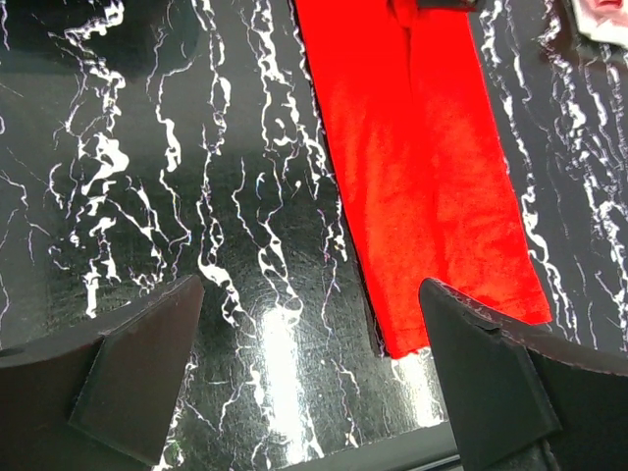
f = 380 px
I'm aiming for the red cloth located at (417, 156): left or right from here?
Right.

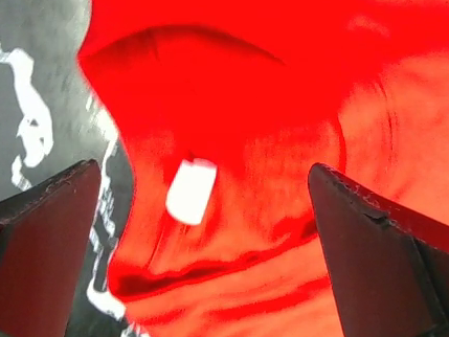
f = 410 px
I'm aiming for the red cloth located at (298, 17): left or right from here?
Right.

